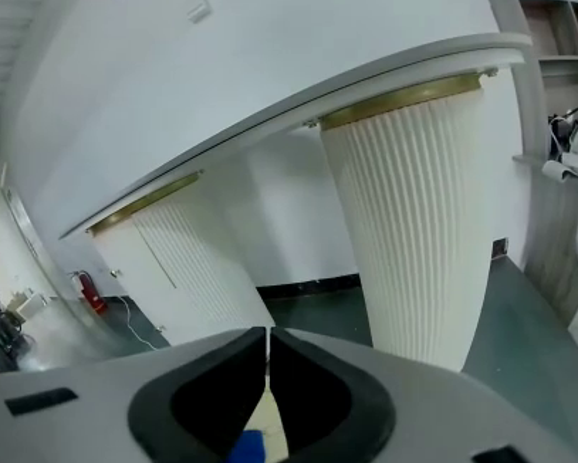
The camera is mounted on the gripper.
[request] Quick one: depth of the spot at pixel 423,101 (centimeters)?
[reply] Around 20.1 cm.
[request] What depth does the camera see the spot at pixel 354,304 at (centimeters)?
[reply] The camera is 88.5 cm from the spot at pixel 354,304.
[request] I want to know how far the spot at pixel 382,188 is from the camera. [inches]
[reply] Estimated at 11.2 in.
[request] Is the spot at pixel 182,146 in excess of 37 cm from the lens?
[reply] No
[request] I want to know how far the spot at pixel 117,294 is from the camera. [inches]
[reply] Somewhere near 59.9 in.
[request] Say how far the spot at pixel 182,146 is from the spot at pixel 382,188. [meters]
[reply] 0.284 m or so.
